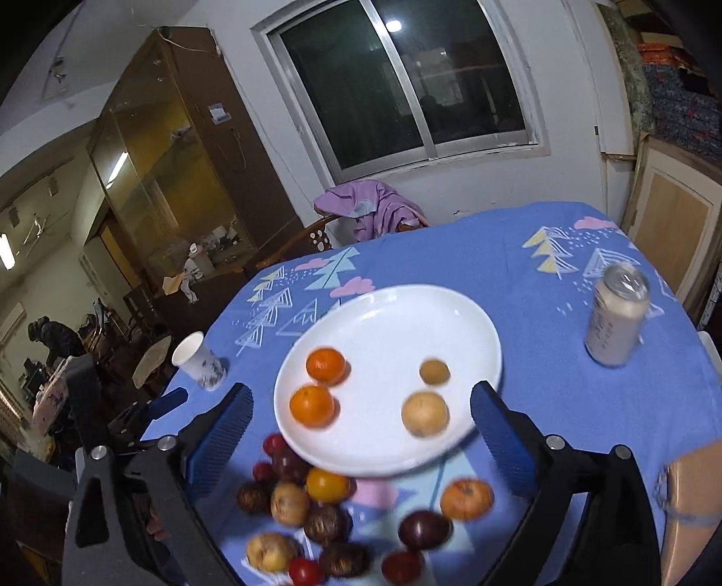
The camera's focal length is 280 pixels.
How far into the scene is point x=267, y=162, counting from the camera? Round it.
129 centimeters
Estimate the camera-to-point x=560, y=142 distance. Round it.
86 centimeters
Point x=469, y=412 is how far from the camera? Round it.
22 centimeters
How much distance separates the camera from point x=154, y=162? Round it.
105 centimeters
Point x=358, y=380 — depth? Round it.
32 centimeters
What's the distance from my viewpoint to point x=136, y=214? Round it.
132 centimeters
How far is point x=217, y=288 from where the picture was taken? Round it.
124 centimeters
